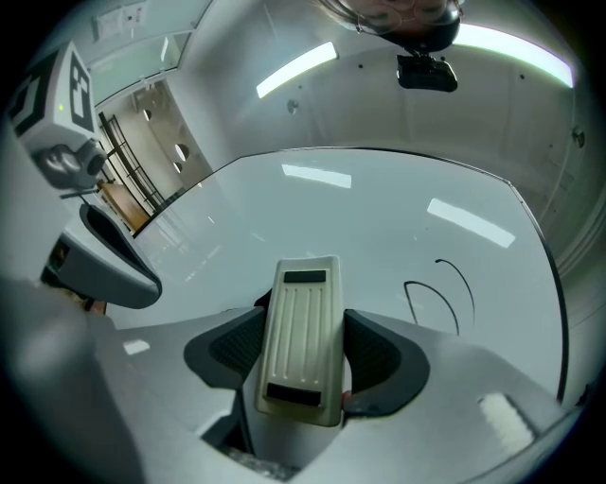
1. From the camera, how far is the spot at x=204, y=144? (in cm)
About 195.0 cm from the camera.
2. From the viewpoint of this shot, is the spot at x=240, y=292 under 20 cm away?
yep
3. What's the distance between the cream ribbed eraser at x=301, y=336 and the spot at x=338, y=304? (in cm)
Around 2.9 cm.
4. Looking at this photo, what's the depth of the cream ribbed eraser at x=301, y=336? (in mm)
Roughly 73 mm from the viewpoint.
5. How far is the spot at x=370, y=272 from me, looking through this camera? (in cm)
Looks like 13.5 cm.
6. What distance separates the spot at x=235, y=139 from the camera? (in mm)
Its depth is about 1891 mm.
